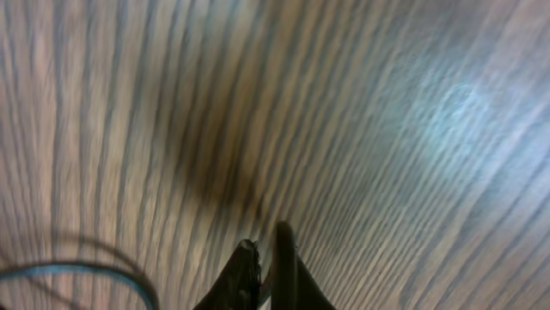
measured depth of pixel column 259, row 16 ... 3 in
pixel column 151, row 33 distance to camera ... 3 in
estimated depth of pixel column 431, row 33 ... 3 in
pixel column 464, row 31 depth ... 3 in
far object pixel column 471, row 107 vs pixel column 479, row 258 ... Pixel column 479, row 258
